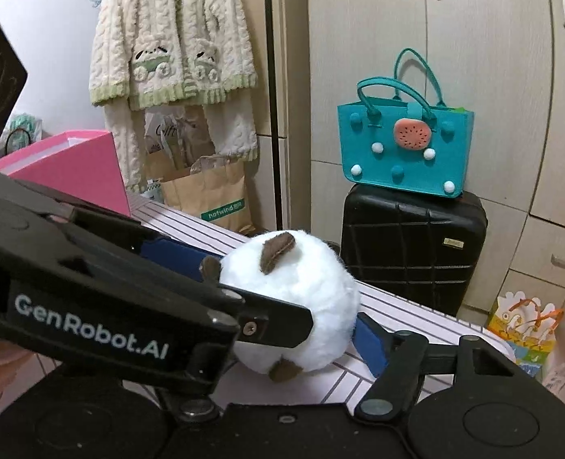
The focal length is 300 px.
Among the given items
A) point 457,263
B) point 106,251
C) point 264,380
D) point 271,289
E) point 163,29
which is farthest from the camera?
point 163,29

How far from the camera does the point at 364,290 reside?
210 mm

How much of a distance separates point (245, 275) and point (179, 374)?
0.072 m

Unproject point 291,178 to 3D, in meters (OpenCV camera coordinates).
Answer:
(0.032, -0.183, 1.088)

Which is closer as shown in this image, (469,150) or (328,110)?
(469,150)

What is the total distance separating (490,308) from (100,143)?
1.077m

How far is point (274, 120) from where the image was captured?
0.737 meters

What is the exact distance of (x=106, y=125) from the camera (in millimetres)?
831

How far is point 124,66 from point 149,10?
0.682 feet

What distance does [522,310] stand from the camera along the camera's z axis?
27.20 inches

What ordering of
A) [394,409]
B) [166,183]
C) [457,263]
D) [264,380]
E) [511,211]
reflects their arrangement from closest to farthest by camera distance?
[394,409] < [264,380] < [457,263] < [511,211] < [166,183]

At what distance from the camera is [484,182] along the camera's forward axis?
68.2 cm

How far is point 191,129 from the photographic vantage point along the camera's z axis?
1301 millimetres

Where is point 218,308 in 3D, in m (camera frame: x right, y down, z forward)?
(-0.018, 0.022, 0.081)

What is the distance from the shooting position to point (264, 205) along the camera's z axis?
1.323 m

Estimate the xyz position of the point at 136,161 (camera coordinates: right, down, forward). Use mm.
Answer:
(-485, -232, 912)

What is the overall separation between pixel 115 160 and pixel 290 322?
24.6 centimetres

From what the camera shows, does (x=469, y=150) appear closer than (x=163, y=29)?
Yes

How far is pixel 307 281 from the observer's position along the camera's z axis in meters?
0.127

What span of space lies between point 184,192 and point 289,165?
38.1 centimetres

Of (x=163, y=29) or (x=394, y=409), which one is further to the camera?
(x=163, y=29)

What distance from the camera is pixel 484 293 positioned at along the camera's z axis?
799mm

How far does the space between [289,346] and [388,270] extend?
0.652 metres
